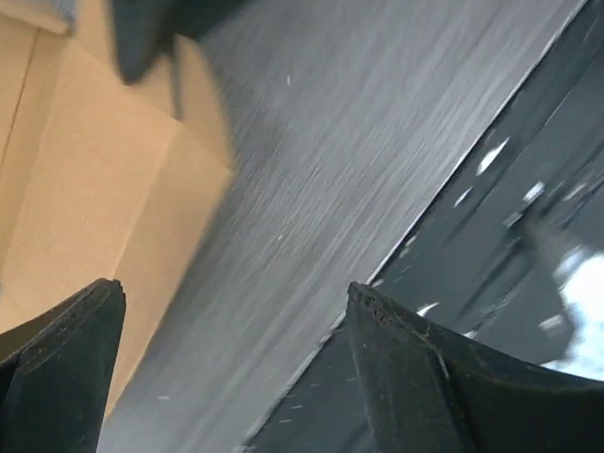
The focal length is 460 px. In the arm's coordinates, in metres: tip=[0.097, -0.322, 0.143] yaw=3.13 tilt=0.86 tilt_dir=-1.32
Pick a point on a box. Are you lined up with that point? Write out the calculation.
Box: at (32, 176)
Where the gripper would land if lowered straight down: (301, 253)
Offset right in the image ≈ -0.160 m
Offset up in the image ≈ 0.047 m
Image right, in the arm's axes = (cos(yaw), sin(yaw)) = (cos(3.13), sin(3.13)) = (-1.000, 0.012)
Image up, in the arm's axes = (-sin(yaw), cos(yaw)) = (-0.012, -1.000)
Move = offset right × image right + offset up × image up = -0.160 × (-1.000, 0.012) + 0.047 × (-0.012, -1.000) = (0.159, -0.049) m
Goal = tip + move = (0.097, -0.322) + (0.159, -0.049) = (0.256, -0.371) m
Distance to move = √(0.159² + (-0.049)²) = 0.166 m
Lined up (within 0.02 m)? 0.166 ≥ 0.02, so no
